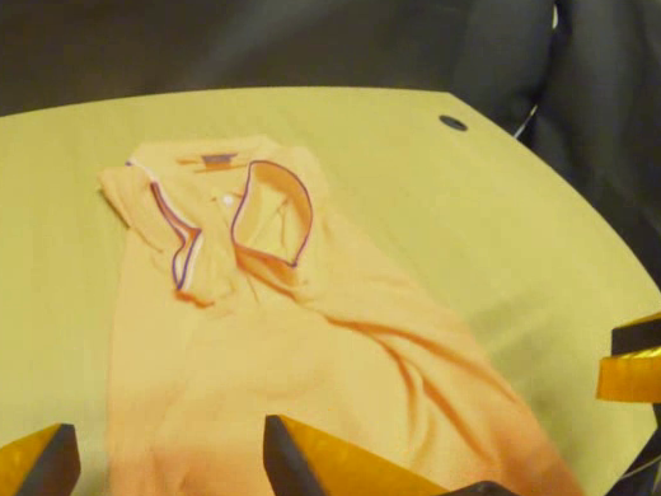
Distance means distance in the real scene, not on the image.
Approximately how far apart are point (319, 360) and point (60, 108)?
536 millimetres

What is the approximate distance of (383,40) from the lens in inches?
26.36

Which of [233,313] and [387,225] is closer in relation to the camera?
[233,313]

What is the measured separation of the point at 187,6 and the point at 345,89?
327mm

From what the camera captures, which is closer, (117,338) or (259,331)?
(117,338)

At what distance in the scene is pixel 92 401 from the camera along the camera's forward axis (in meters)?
0.203

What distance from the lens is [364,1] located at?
59.1 cm

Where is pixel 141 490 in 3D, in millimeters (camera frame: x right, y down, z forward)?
(-89, 158, 174)

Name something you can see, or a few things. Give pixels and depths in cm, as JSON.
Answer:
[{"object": "orange polo shirt", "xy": [267, 352], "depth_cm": 27.0}]

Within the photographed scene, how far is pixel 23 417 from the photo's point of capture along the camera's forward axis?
0.176 meters

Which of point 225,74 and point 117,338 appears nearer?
point 117,338

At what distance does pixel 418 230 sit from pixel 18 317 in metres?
0.392

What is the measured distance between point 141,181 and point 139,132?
141mm

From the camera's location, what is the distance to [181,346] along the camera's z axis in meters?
0.253

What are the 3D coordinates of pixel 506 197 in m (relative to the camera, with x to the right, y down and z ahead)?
(0.268, -0.078, 0.559)

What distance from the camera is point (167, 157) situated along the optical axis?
1.367 ft

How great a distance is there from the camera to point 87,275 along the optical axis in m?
0.277

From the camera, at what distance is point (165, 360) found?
241mm
